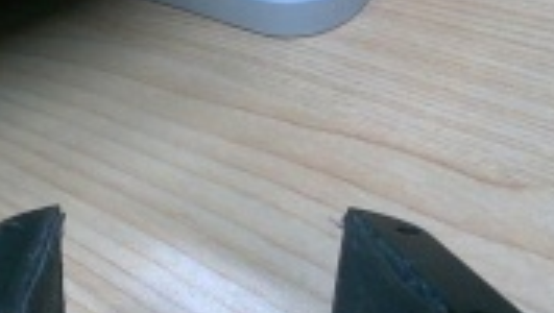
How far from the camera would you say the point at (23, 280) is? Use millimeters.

75 mm.

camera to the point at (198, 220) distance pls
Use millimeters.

165 mm.

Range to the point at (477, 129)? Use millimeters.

180 mm.

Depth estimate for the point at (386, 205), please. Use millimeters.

166 mm.

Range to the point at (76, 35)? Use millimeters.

216 mm.

